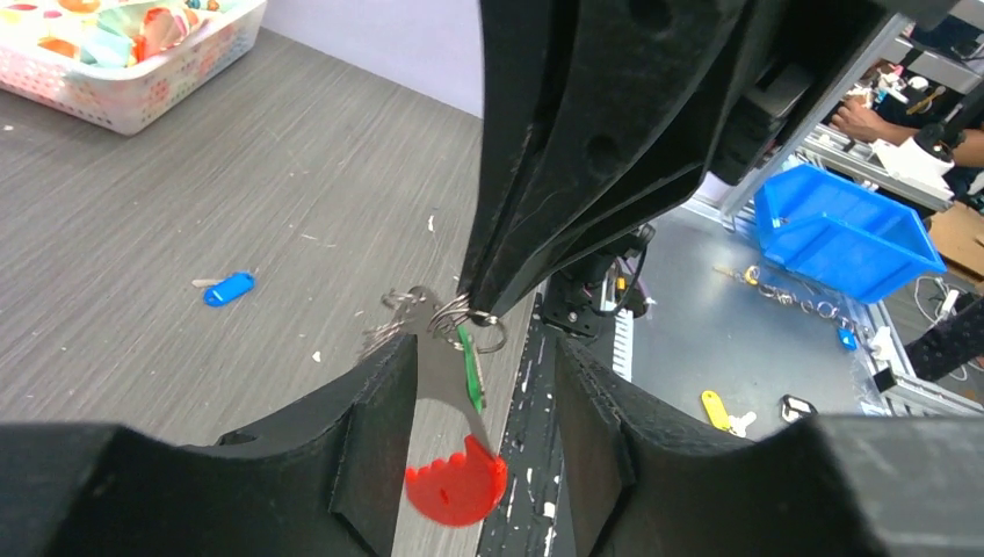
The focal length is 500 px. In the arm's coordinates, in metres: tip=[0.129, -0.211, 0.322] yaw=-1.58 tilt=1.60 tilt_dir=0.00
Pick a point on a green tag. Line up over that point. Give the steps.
Green tag: at (476, 391)
Going straight down, the gripper lands at: (483, 341)
Gap right in the image ≈ 0.004 m
Gap up in the image ≈ -0.004 m
Image right, in the arm's axes = (cos(yaw), sin(yaw)) = (cos(-1.58), sin(-1.58)) = (-0.009, -1.000)
Image up, in the arm's axes = (-sin(yaw), cos(yaw)) = (1.000, -0.009)
Move = gap right × image right + gap up × image up = 0.004 × (-0.009, -1.000) + (-0.004) × (1.000, -0.009) = (-0.004, -0.004) m
Target = tip + move = (0.129, -0.211) + (-0.004, -0.004) = (0.125, -0.215) m
Distance to move = √((-0.004)² + (-0.004)²) = 0.006 m
Lined up before the move (within 0.02 m)? 0.006 < 0.02, so yes
